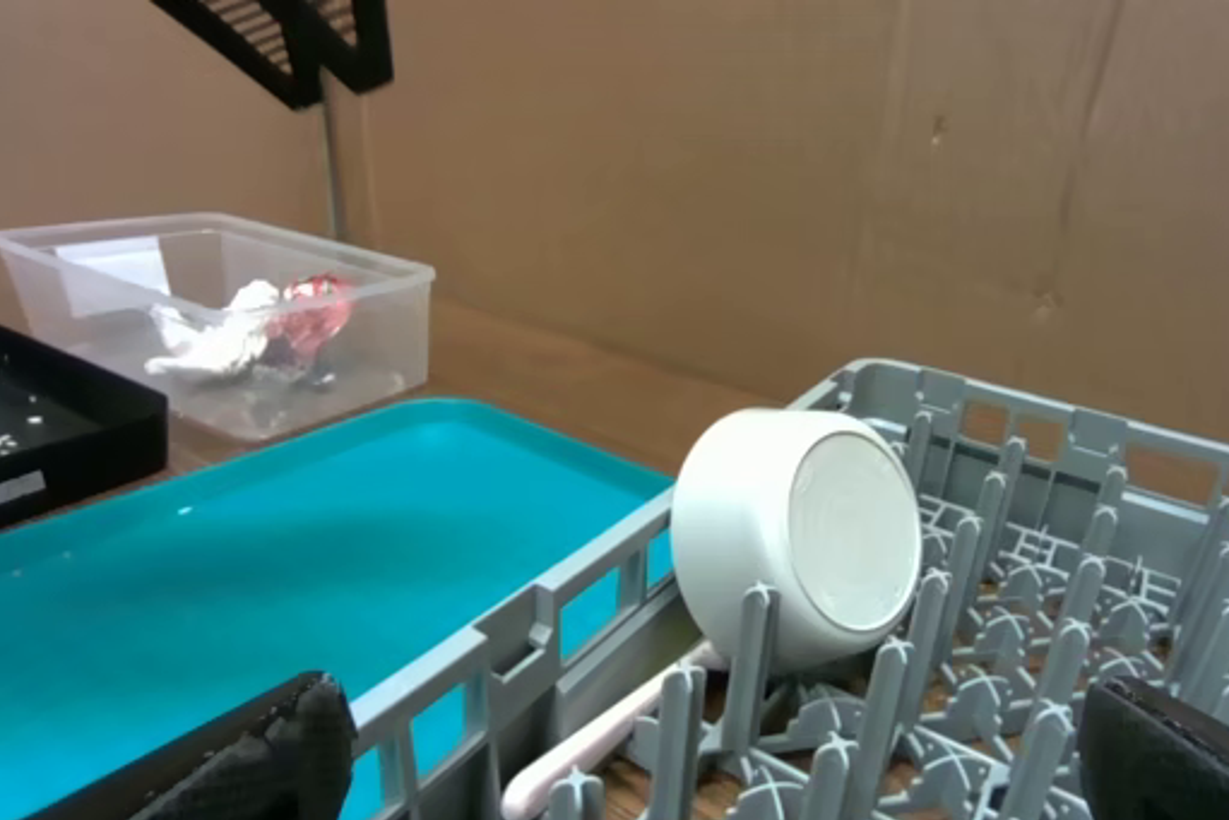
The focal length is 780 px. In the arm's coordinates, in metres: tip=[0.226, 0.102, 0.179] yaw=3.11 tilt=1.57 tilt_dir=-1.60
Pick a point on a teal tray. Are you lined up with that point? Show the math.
Teal tray: pixel (313, 556)
Going straight down, the gripper lands: below the image
Error right in the image ≈ -0.203 m
Error up in the image ≈ 0.286 m
Image right, in the arm's axes = (cos(yaw), sin(yaw)) = (cos(3.11), sin(3.11)) = (-1.000, 0.032)
Image up, in the arm's axes = (-sin(yaw), cos(yaw)) = (-0.032, -1.000)
Move = error right × image right + error up × image up = -0.203 × (-1.000, 0.032) + 0.286 × (-0.032, -1.000) = (0.194, -0.292) m
Goal = tip + move = (0.226, 0.102) + (0.194, -0.292) = (0.420, -0.190) m
Length of the move = √(0.194² + (-0.292)²) = 0.351 m
Lined up (within 0.02 m)? 0.351 ≥ 0.02, so no
